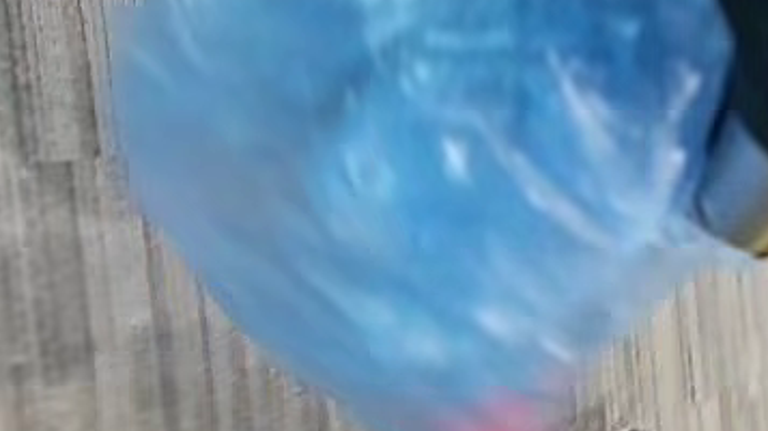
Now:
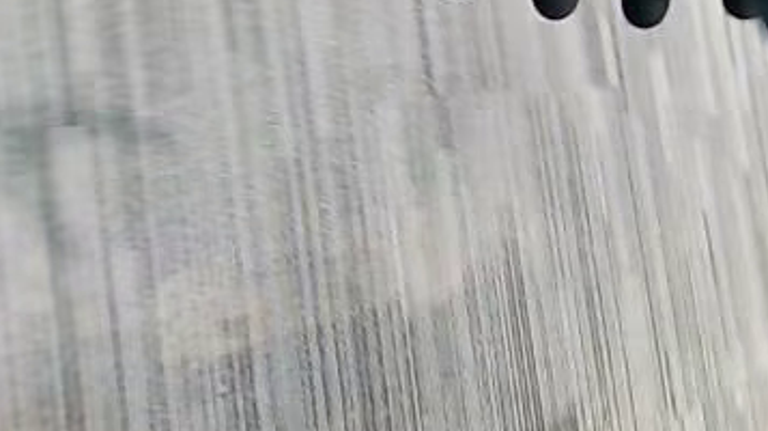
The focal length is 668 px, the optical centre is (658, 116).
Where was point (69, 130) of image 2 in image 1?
hidden
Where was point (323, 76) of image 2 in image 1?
hidden
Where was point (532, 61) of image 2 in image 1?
hidden
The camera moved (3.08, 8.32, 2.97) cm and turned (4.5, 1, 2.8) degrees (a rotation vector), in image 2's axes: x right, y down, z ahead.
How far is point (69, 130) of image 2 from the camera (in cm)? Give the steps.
Match in image 1: hidden, so can't triangulate
Estimated depth ≈ 48.3 cm
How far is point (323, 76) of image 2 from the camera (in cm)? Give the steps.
Match in image 1: hidden, so can't triangulate
Estimated depth ≈ 60.7 cm
